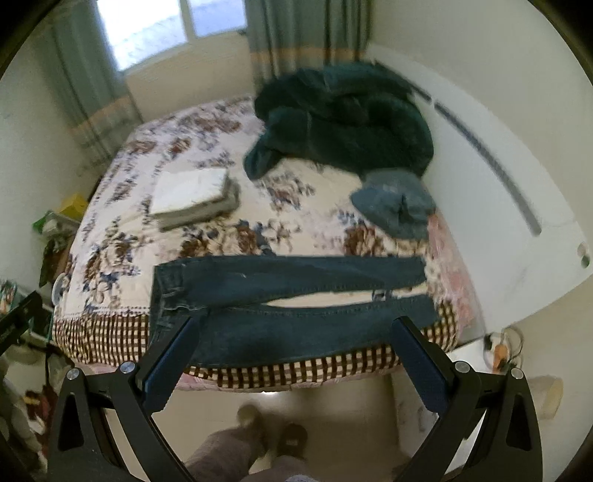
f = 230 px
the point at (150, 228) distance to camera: 34.3 inches.
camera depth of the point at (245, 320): 25.5 inches.
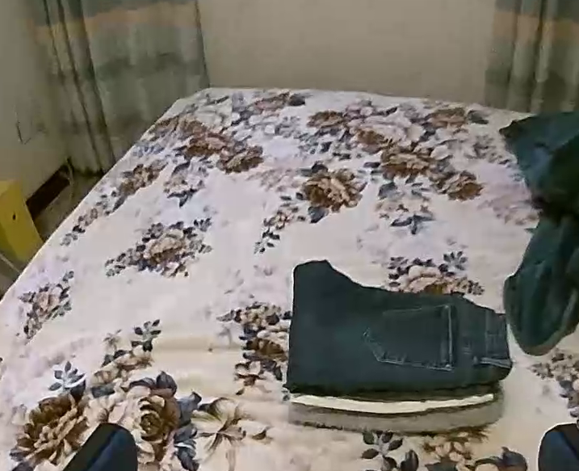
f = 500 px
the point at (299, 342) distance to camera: 28.7 inches.
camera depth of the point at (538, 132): 51.4 inches.
